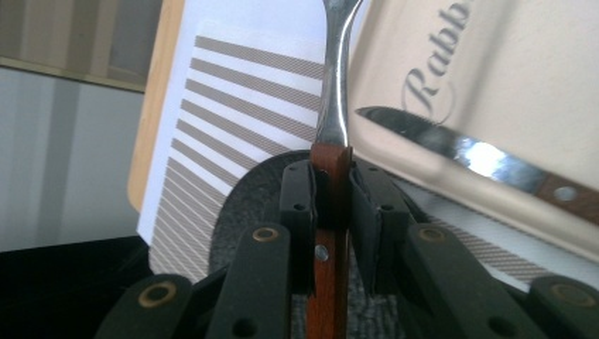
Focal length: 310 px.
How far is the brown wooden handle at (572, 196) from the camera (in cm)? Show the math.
Real size ≈ 1.3 cm
Opposite edges: (566, 211), (578, 184)
Size in pixels = sqrt((578 - 566)^2 + (211 - 184)^2) = 30 px
Distance = focal length * real size / size in pixels = 310 * 1.3 / 30 = 13.4 cm
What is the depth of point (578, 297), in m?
0.056
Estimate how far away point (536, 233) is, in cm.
13.9
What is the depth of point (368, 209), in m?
0.083
